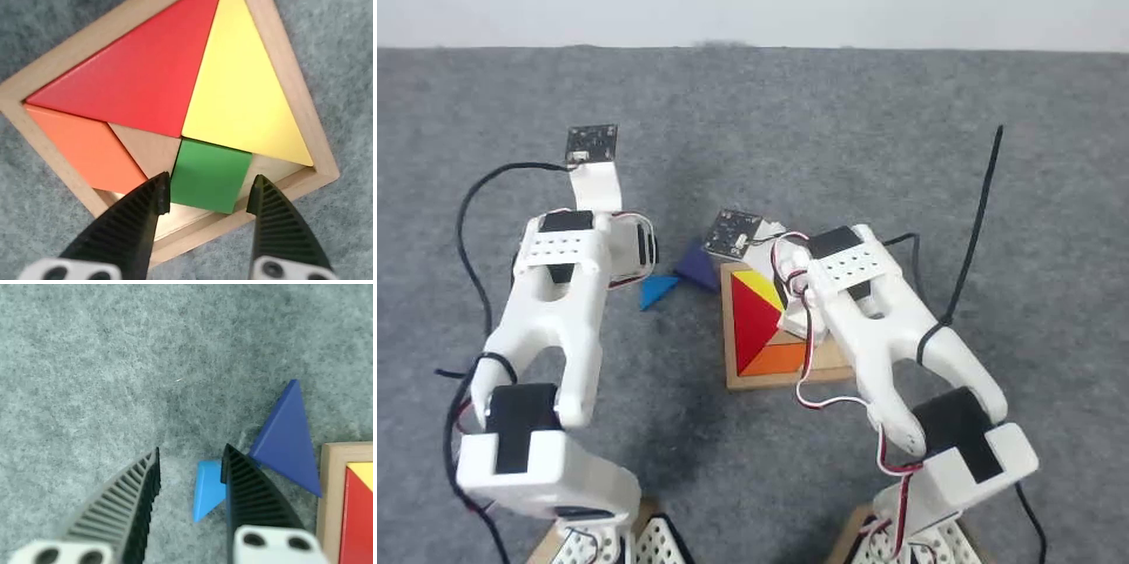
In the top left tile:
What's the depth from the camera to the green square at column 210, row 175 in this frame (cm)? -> ~13.7 cm
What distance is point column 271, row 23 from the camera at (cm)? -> ~11.3 cm
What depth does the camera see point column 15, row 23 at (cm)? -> ~11.6 cm
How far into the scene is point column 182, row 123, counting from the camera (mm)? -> ~128 mm
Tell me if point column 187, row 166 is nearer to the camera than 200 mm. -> yes
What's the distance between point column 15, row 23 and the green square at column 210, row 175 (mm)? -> ~115 mm
